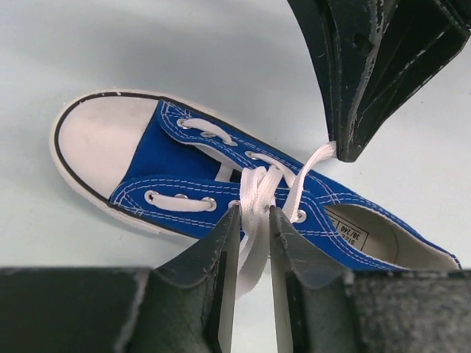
Lining my fingers up with the shoe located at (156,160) takes a sideways move of 57 mm left.
The approach depth from the fingertips to the shoe is about 43 mm.
